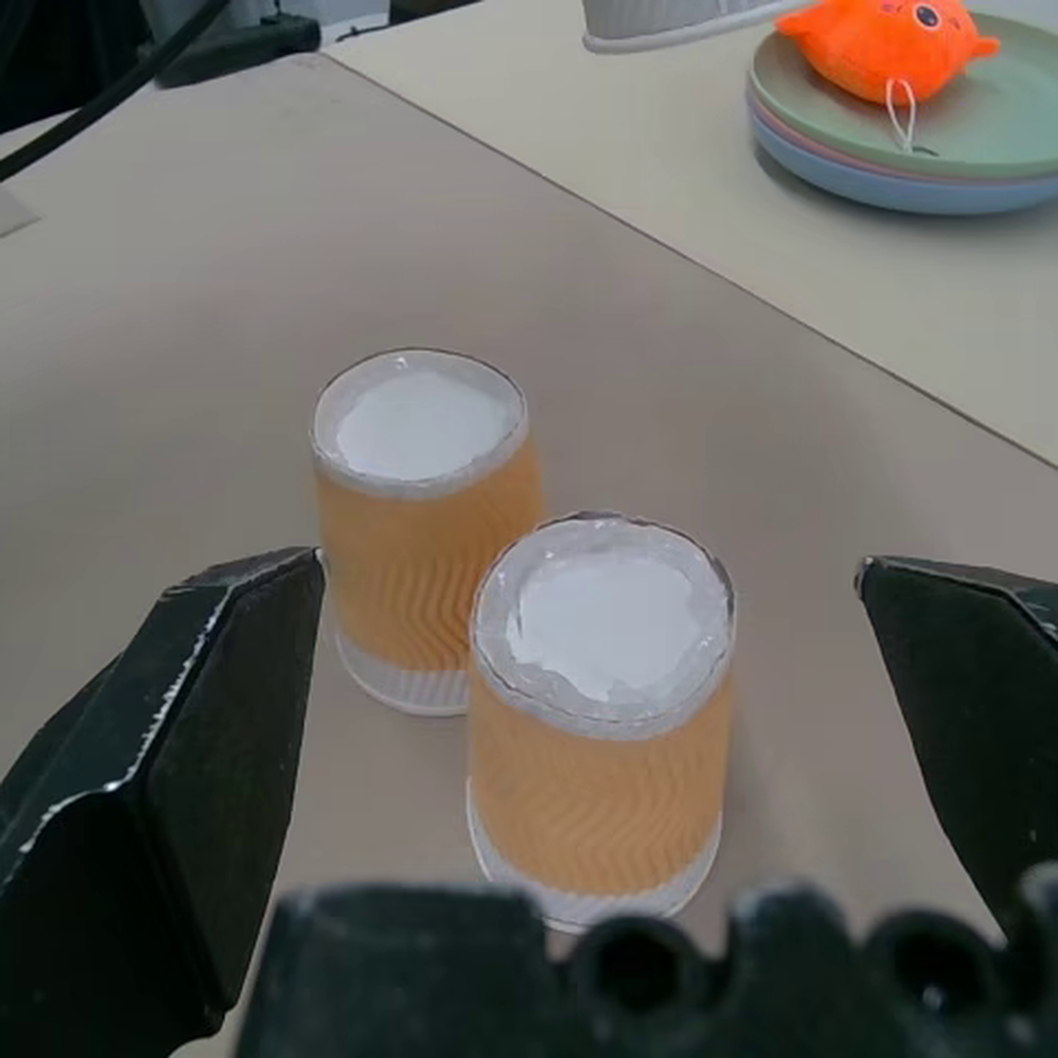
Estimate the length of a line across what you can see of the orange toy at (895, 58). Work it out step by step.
Real span ≈ 9.9 cm
Edge pixels: (805, 58), (984, 58)
Span in pixels = 984 − 805 = 179 px
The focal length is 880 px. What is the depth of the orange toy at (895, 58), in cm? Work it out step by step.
Distance from the camera = focal length × real span ÷ span in pixels = 880 × 9.9 ÷ 179 = 48.7 cm
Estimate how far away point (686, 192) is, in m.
0.458
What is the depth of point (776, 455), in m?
0.323
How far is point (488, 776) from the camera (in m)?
0.185
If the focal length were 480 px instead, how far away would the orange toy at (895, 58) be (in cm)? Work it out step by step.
Distance from the camera = focal length × real span ÷ span in pixels = 480 × 9.9 ÷ 179 = 26.5 cm
